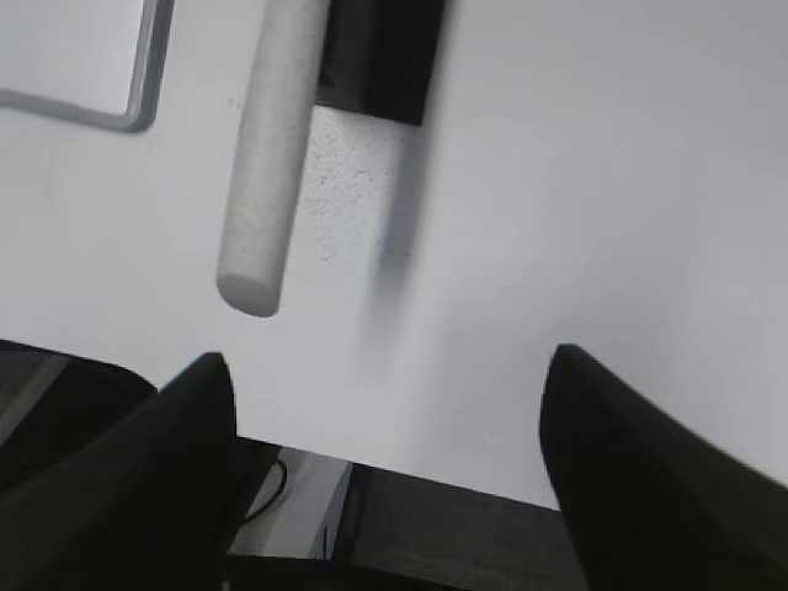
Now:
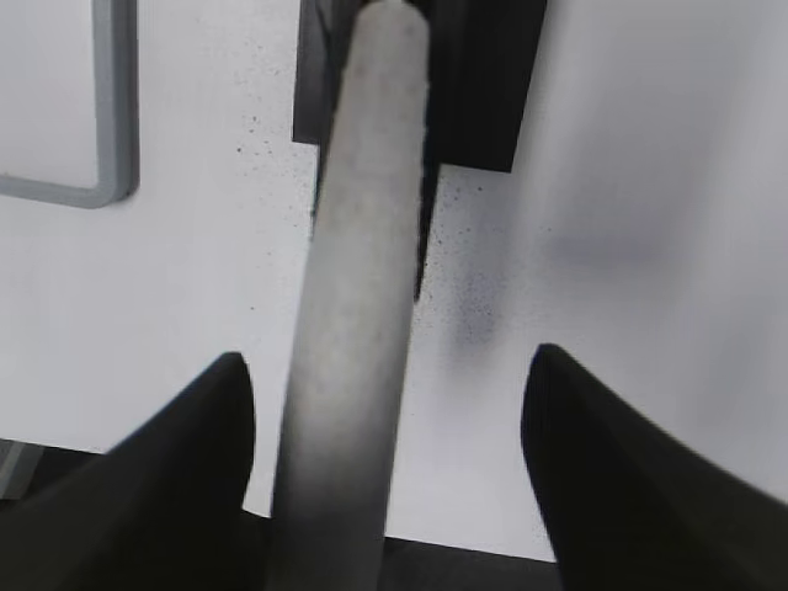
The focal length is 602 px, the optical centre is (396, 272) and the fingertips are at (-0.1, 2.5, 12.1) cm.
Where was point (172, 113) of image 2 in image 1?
[190, 65]
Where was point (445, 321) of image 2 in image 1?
[372, 245]
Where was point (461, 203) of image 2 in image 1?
[387, 150]
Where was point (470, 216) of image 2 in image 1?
[394, 160]
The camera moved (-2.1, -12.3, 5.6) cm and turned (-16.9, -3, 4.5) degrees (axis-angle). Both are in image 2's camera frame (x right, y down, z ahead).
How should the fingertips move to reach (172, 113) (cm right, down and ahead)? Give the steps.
In image 1: (190, 65)
Lens distortion: small
Without the rotation = (190, 65) rotated by (16.9, 3, -4.5) degrees = (170, -137)
Parallax in y = -137 − 113 = -250 px
Pixels from centre = -137 − 272 = -409 px
Depth = (focal length × move down − pixels from centre × move ahead) / parallax = (602 × (-12.3) − (-409) × 5.6) / (-250) = (-7404.6 − (-2290.4)) / (-250) = -5114.2 / (-250) = 20.5 cm
Right of the camera = (x − centre x) × depth / focal length = (172 − 396) × 20.5 / 602 = -7.6 cm
Down from the camera = (y − centre y) × depth / focal length = (113 − 272) × 20.5 / 602 = -5.4 cm
Offset = (right, down, depth) − fingertips = (-7.6, -5.4, 20.5) − (-0.1, 2.5, 12.1) = (-7.5, -7.9, 8.4) cm
Between the fingers? no
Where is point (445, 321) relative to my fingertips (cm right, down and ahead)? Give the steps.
In image 1: (372, 245)
Lens distortion: small
Without the rotation = (372, 245) rotated by (16.9, 3, -4.5) degrees = (394, 60)
Parallax in y = 60 − 321 = -261 px
Pixels from centre = 60 − 272 = -212 px
Depth = (focal length × move down − pixels from centre × move ahead) / parallax = (602 × (-12.3) − (-212) × 5.6) / (-261) = (-7404.6 − (-1187.2)) / (-261) = -6217.4 / (-261) = 23.8 cm
Right of the camera = (x − centre x) × depth / focal length = (445 − 396) × 23.8 / 602 = 1.9 cm
Down from the camera = (y − centre y) × depth / focal length = (321 − 272) × 23.8 / 602 = 1.9 cm
Offset = (right, down, depth) − fingertips = (1.9, 1.9, 23.8) − (-0.1, 2.5, 12.1) = (2.0, -0.6, 11.7) cm
Between the fingers? no
